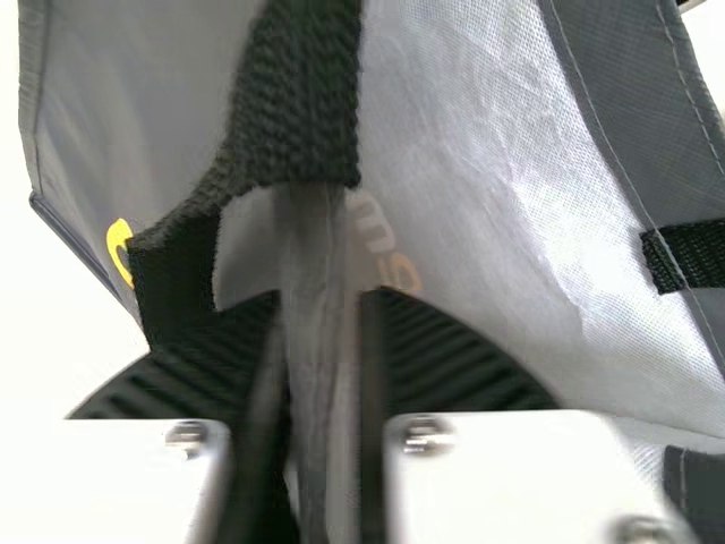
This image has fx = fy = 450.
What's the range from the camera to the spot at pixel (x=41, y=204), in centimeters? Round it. 36 centimeters.
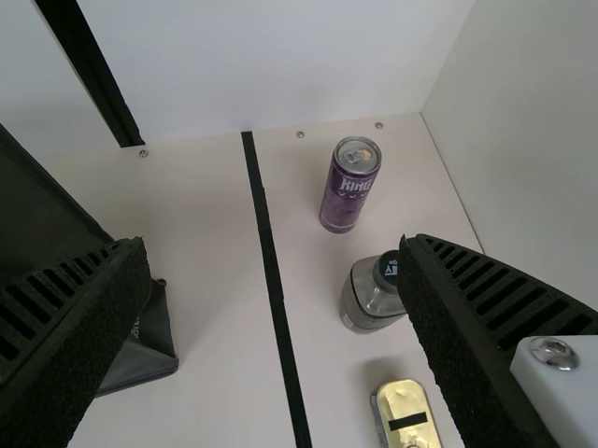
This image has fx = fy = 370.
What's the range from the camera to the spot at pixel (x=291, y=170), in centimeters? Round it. 58 centimeters.
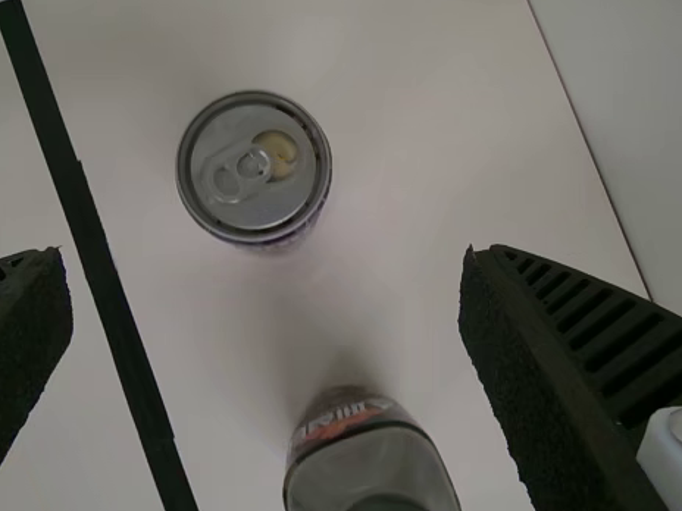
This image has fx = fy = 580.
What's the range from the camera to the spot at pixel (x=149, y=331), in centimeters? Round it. 34 centimeters.
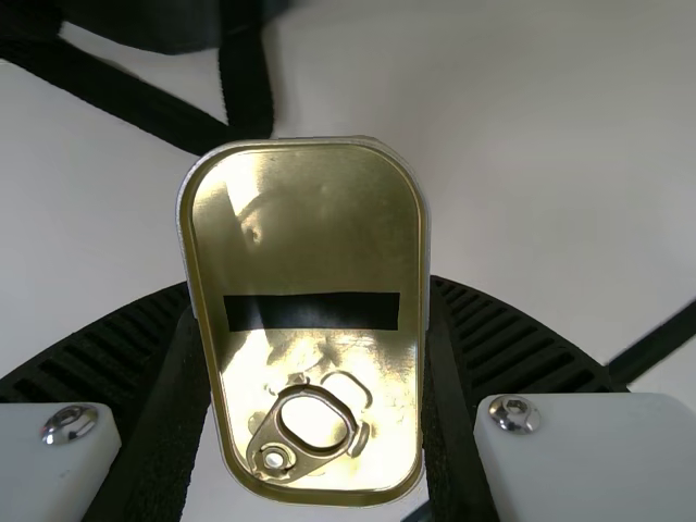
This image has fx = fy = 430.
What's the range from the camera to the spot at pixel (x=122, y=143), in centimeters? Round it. 24 centimeters.
